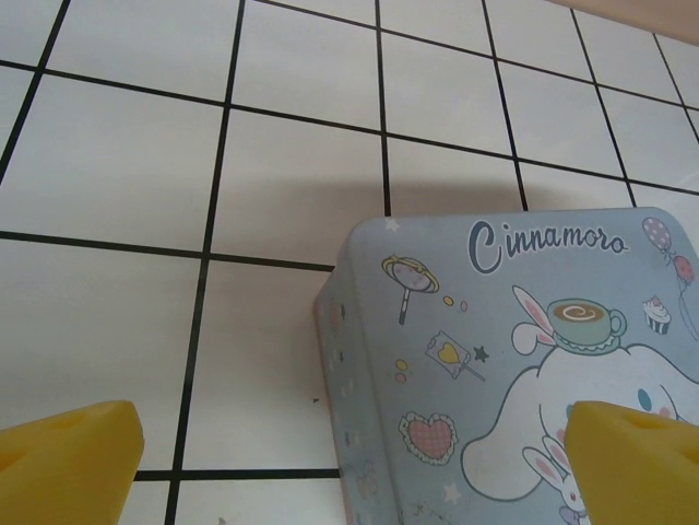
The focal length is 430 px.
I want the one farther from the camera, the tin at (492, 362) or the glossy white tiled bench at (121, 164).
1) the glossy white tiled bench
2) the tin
1) the glossy white tiled bench
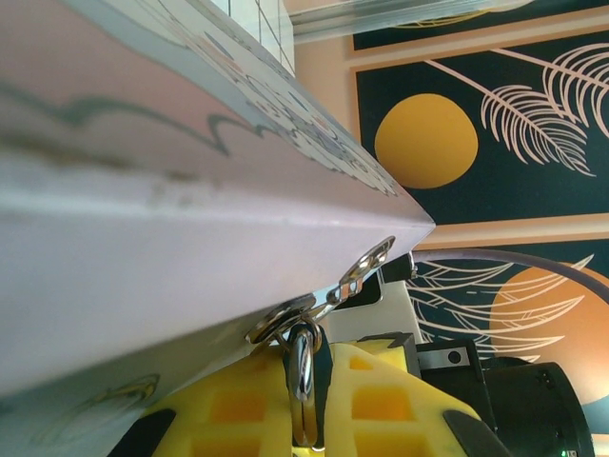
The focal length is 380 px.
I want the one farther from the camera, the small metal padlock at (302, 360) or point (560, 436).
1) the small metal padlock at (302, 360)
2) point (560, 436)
2) point (560, 436)
